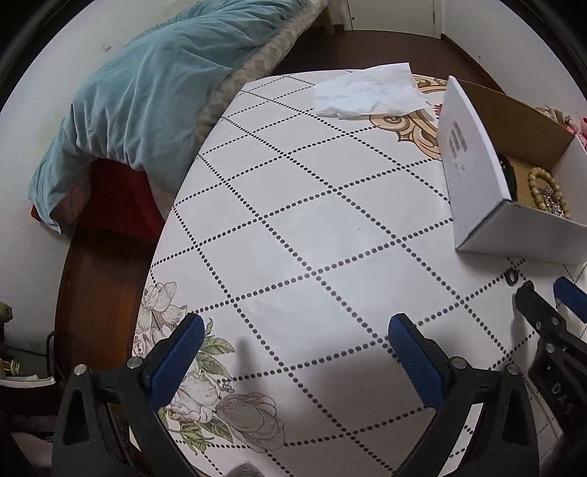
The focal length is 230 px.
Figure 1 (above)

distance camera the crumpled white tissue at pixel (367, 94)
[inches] about 7.8 inches
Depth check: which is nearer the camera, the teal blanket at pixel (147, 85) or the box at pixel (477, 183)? the box
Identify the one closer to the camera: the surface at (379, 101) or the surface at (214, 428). the surface at (214, 428)
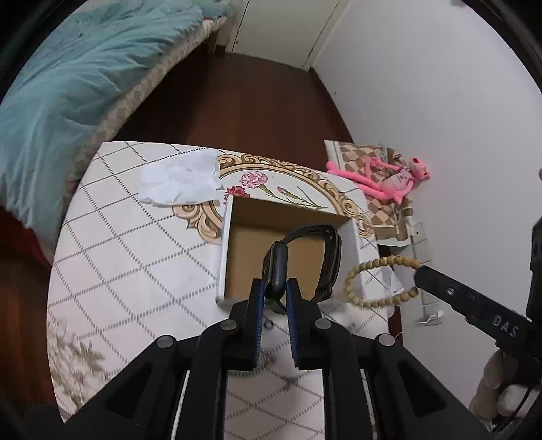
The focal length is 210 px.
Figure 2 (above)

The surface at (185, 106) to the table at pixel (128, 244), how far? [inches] about 43.5 inches
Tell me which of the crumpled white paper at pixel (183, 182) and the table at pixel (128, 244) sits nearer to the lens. the table
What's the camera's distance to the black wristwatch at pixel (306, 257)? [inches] about 12.4 inches
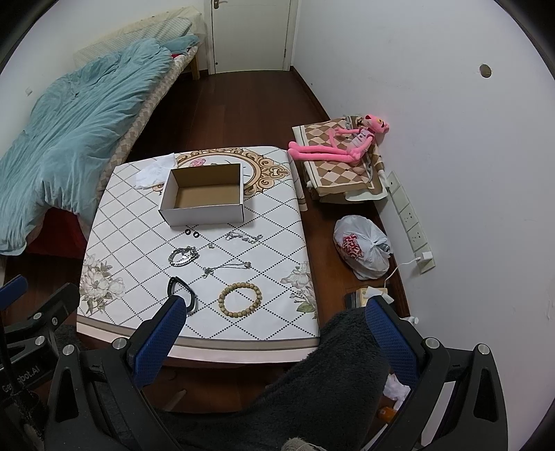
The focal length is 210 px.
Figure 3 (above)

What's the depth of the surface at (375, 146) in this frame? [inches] about 34.0 inches
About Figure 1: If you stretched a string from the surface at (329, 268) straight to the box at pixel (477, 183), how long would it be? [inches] about 4.4 inches
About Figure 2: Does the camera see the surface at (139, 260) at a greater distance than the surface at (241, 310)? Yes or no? yes
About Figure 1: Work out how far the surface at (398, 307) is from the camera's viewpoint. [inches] about 5.1 inches
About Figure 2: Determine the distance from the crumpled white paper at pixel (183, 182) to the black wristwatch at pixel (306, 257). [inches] about 8.7 inches
